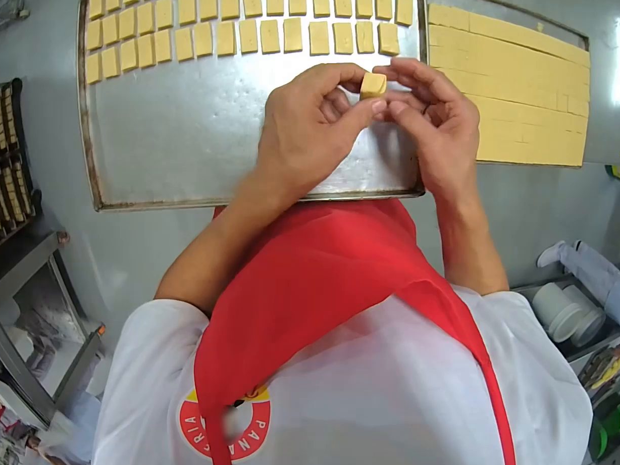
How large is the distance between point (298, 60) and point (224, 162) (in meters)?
0.147

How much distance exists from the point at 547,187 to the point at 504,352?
161.7 cm

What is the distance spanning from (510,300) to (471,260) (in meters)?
0.082

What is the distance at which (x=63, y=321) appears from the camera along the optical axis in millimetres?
1350

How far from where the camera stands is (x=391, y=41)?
11.71 inches

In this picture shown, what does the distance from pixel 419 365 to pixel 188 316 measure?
0.225 meters

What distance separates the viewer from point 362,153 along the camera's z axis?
1.194ft

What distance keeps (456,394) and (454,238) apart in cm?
19.3

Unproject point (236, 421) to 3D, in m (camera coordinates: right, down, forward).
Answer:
(-0.047, 0.122, 0.169)

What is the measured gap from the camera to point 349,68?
241 mm

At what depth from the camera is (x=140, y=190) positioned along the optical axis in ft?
1.184

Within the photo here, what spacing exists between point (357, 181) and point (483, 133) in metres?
0.284

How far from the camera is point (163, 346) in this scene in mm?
241

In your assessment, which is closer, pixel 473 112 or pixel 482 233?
pixel 473 112

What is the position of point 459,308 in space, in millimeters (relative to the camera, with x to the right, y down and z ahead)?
(144, 75, 271)

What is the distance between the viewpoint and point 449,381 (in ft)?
0.613

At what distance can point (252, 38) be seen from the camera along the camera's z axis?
290 millimetres

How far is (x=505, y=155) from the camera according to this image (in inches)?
19.19

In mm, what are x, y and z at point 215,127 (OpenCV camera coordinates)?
(-111, -122, 338)
